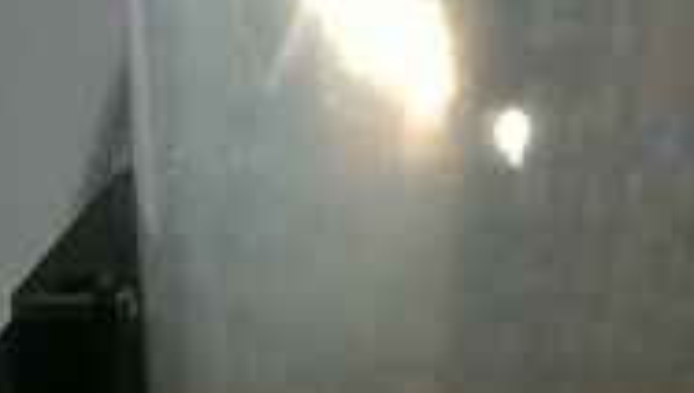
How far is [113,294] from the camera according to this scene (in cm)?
7.4

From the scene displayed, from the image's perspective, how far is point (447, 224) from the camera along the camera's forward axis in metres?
0.057

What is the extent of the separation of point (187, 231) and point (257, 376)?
0.042ft

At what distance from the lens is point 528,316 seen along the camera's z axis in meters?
0.058

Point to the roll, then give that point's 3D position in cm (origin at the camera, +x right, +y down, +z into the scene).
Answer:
(484, 176), at (0.9, -0.1, 5.6)

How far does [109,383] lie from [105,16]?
23.9 cm

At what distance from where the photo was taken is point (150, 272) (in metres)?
0.072

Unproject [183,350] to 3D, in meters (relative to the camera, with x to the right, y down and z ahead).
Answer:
(-0.014, 0.013, 0.069)

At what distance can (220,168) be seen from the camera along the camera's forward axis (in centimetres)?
6.2

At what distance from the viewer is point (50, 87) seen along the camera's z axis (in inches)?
11.68

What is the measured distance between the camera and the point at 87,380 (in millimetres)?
73

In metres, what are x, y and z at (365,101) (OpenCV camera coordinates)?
(0.001, -0.007, 0.056)

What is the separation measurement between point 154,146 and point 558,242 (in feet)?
0.112

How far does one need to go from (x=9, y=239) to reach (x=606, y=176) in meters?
0.285

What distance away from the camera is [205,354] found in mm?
67
